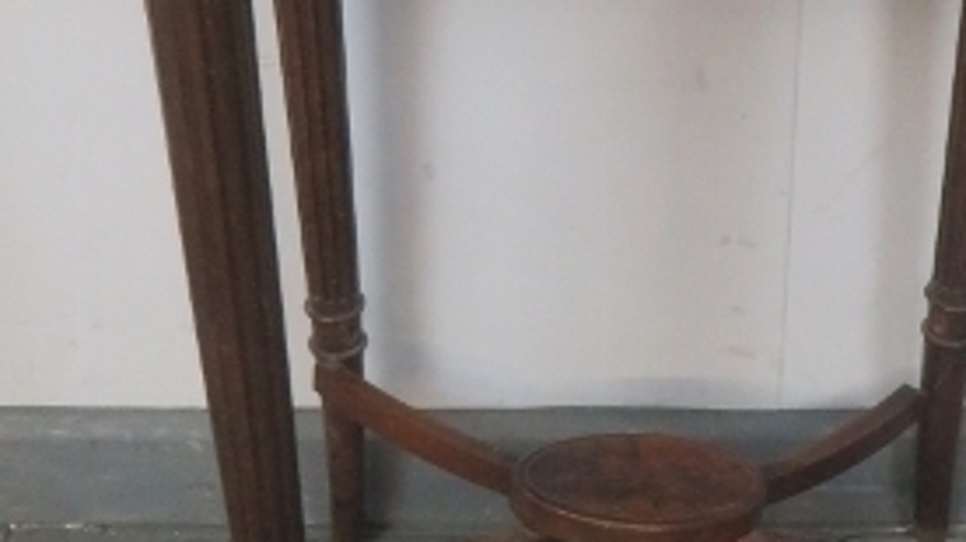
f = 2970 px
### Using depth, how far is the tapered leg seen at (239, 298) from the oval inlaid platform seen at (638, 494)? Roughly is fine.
~33 cm

